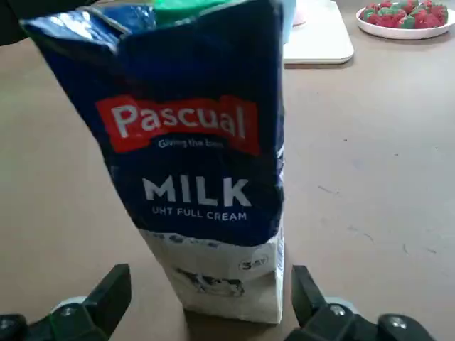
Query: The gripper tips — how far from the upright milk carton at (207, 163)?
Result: About 82 mm.
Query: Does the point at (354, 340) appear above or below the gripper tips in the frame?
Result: Below.
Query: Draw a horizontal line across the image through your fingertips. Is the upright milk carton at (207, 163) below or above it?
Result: Above.
